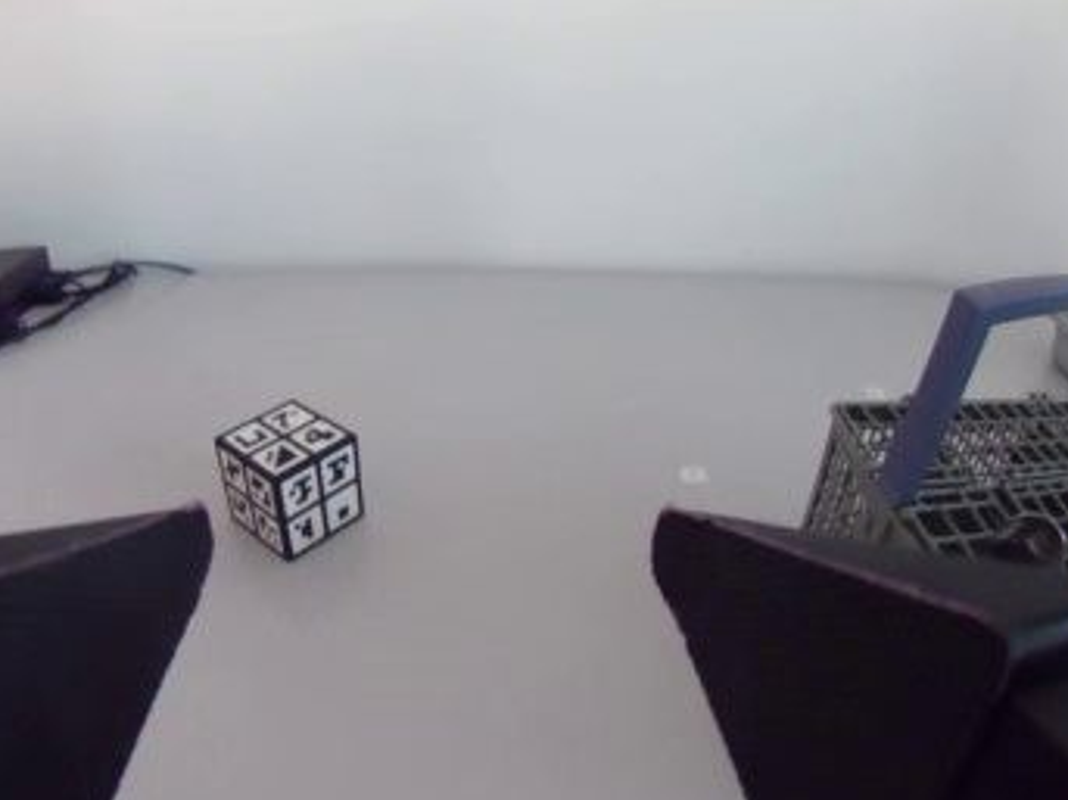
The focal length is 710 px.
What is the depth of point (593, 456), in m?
0.48
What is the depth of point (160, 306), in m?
0.73
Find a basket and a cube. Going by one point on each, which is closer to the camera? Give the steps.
Basket: pixel (994, 465), depth ~ 24.6 cm
Cube: pixel (294, 477), depth ~ 37.3 cm
Compare the depths: 24.6 < 37.3
Answer: basket
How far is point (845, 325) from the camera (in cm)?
65.6
